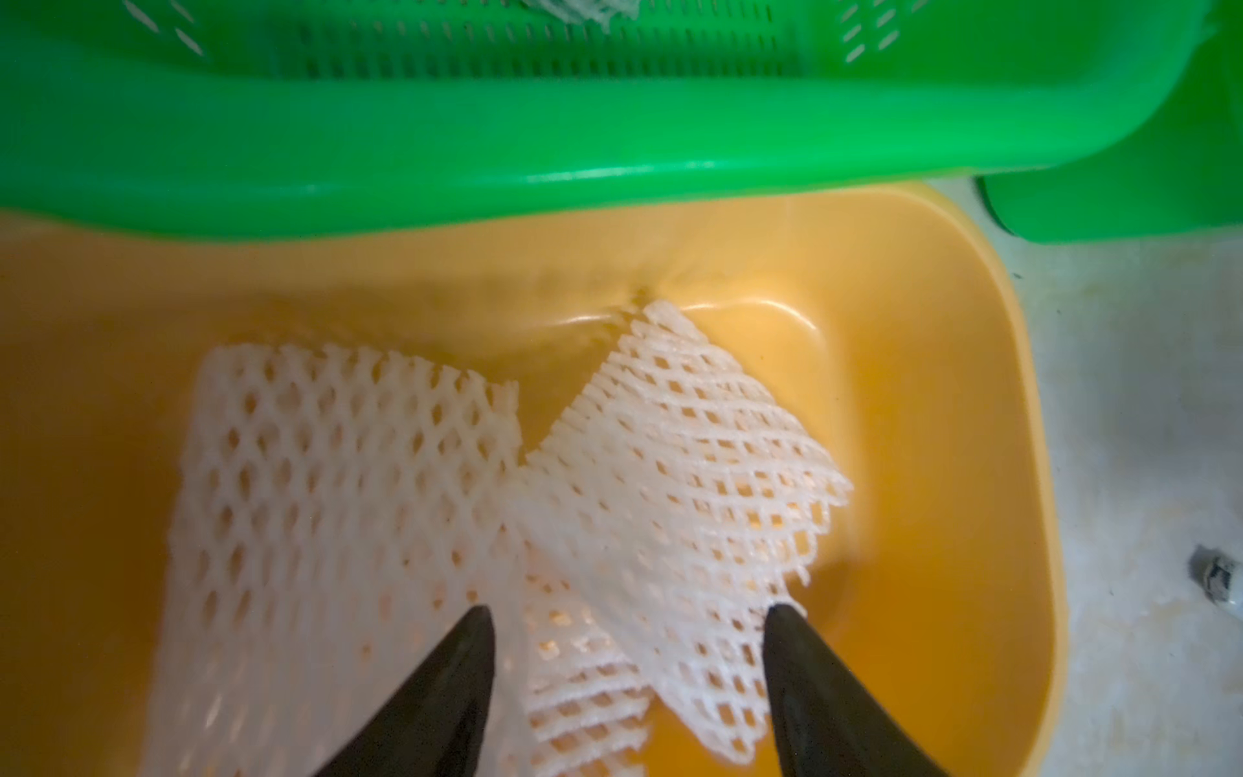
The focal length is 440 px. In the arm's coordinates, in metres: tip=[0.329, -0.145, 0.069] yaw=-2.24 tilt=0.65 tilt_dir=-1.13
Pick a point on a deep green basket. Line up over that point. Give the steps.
Deep green basket: at (201, 117)
Where the gripper would land: (600, 592)
Offset right in the image ≈ -0.061 m
Offset up in the image ≈ 0.073 m
Image right, in the arm's axes = (cos(yaw), sin(yaw)) = (cos(-2.24), sin(-2.24)) = (-0.620, -0.784)
Image up, in the arm's axes = (-sin(yaw), cos(yaw)) = (0.784, -0.620)
Move = offset right × image right + offset up × image up = -0.061 × (-0.620, -0.784) + 0.073 × (0.784, -0.620) = (0.095, 0.003) m
Goal = tip + move = (0.329, -0.145) + (0.095, 0.003) = (0.424, -0.142) m
Length of the move = √(0.095² + 0.003²) = 0.095 m
Lined up before moving (within 0.02 m)? 0.095 ≥ 0.02, so no
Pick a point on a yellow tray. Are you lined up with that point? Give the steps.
Yellow tray: at (852, 289)
Where the gripper would land: (600, 592)
Offset right in the image ≈ 0.091 m
Offset up in the image ≈ 0.087 m
Image right, in the arm's axes = (cos(yaw), sin(yaw)) = (cos(-2.24), sin(-2.24)) = (-0.620, -0.784)
Image up, in the arm's axes = (-sin(yaw), cos(yaw)) = (0.784, -0.620)
Move = offset right × image right + offset up × image up = 0.091 × (-0.620, -0.784) + 0.087 × (0.784, -0.620) = (0.012, -0.125) m
Goal = tip + move = (0.329, -0.145) + (0.012, -0.125) = (0.341, -0.270) m
Length of the move = √(0.012² + (-0.125)²) = 0.126 m
Lined up (within 0.02 m)? 0.126 ≥ 0.02, so no
